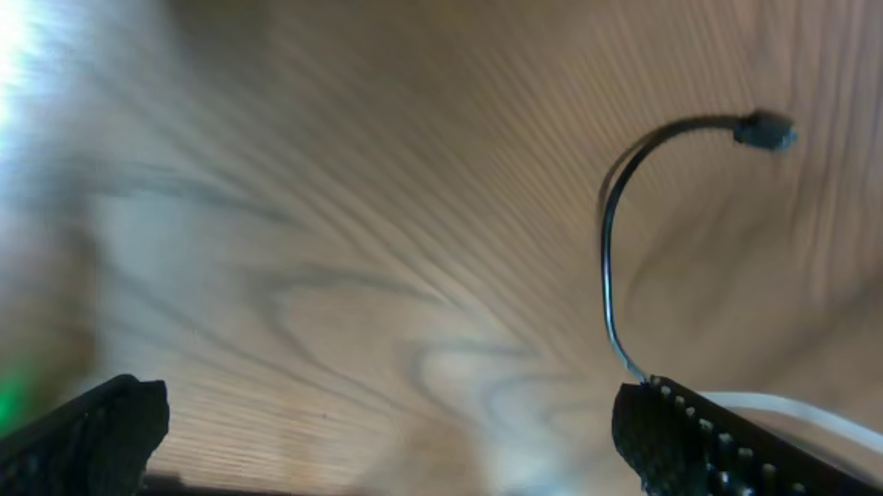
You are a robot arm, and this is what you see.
sideways move to the black plug (inches; positive means right)	+7.8
measured depth of the black plug (inches)	10.3
